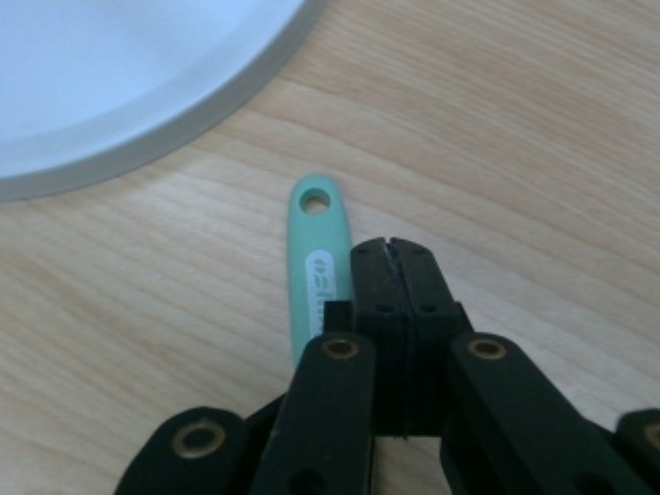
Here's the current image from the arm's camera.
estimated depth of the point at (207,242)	0.124m
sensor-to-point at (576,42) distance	0.134m
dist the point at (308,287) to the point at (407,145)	0.056m
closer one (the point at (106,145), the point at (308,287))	the point at (308,287)
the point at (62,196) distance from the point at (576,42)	0.160m
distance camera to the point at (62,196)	0.131m
